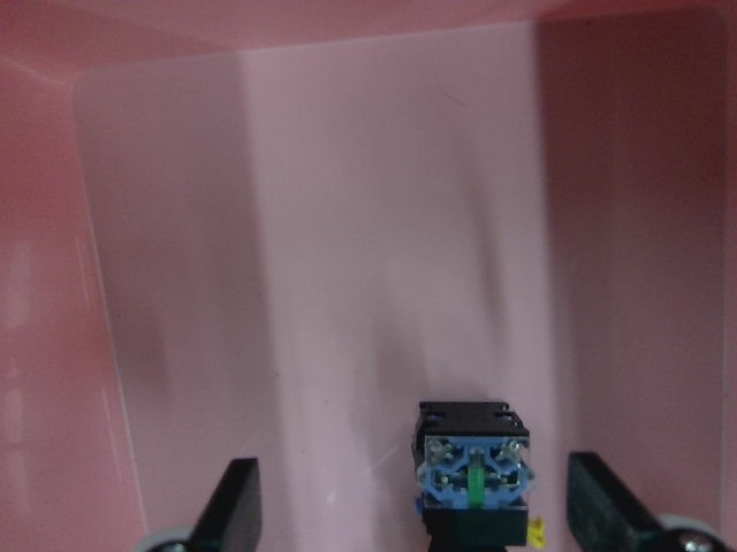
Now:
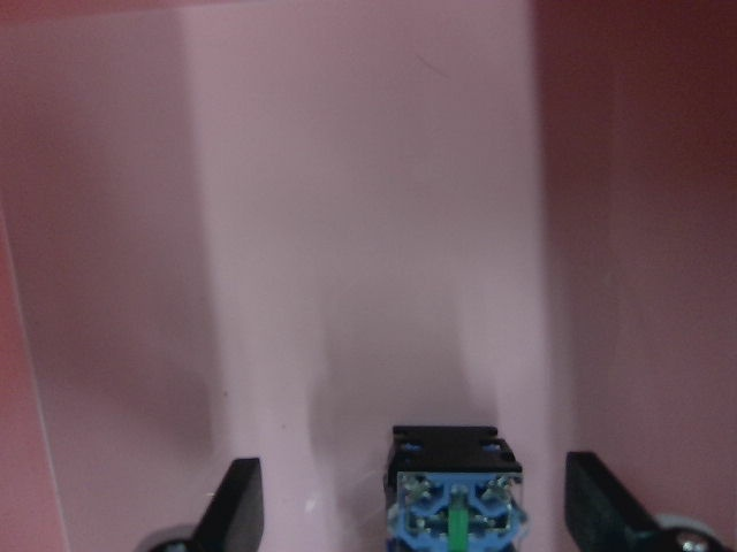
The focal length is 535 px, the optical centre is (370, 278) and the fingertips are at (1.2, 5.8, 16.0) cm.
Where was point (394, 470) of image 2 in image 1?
[421, 436]
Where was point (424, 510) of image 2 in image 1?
[447, 468]
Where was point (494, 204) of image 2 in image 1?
[505, 214]
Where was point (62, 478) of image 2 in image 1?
[138, 448]
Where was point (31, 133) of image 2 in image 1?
[117, 161]
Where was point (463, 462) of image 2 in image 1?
[480, 428]
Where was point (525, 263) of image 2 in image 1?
[532, 265]
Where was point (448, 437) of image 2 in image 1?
[467, 410]
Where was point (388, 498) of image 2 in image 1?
[417, 460]
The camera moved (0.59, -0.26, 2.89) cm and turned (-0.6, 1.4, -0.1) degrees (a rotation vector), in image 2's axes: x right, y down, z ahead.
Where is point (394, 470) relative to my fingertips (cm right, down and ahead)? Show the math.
Match in image 1: (421, 436)
Lens distortion: small
Corrected for the turn = (421, 436) rotated by (0.6, -1.4, 0.1) degrees = (407, 430)
Disparity in y = 430 - 470 = -40 px
Pixels from centre = 430 - 278 = 152 px
Depth = (focal length · move down - pixels from centre · move ahead) / disparity = (535 · (-0.26) - 152 · 2.89) / (-40) = (-139.1 - 439.28) / (-40) = -578.38 / (-40) = 14.5 cm
Right of the camera = (x - centre x) · depth / focal length = (394 - 370) · 14.5 / 535 = 0.7 cm
Down from the camera = (y - centre y) · depth / focal length = (470 - 278) · 14.5 / 535 = 5.2 cm
Offset = (right, down, depth) - fingertips = (0.7, 5.2, 14.5) - (1.2, 5.8, 16.0) = (-0.5, -0.6, -1.5) cm
If I closed now, would that point be between the fingertips? yes
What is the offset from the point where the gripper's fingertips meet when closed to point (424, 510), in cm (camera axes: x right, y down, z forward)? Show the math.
Match in image 1: (447, 468)
Lens distortion: small
Corrected for the turn = (447, 468) rotated by (0.6, -1.4, 0.1) degrees = (433, 461)
Disparity in y = 461 - 510 = -49 px
Pixels from centre = 461 - 278 = 183 px
Depth = (focal length · move down - pixels from centre · move ahead) / disparity = (535 · (-0.26) - 183 · 2.89) / (-49) = (-139.1 - 528.87) / (-49) = -667.97 / (-49) = 13.6 cm
Right of the camera = (x - centre x) · depth / focal length = (424 - 370) · 13.6 / 535 = 1.4 cm
Down from the camera = (y - centre y) · depth / focal length = (510 - 278) · 13.6 / 535 = 5.9 cm
Offset = (right, down, depth) - fingertips = (1.4, 5.9, 13.6) - (1.2, 5.8, 16.0) = (0.2, 0.1, -2.4) cm
If I closed now, would that point be between the fingertips? yes
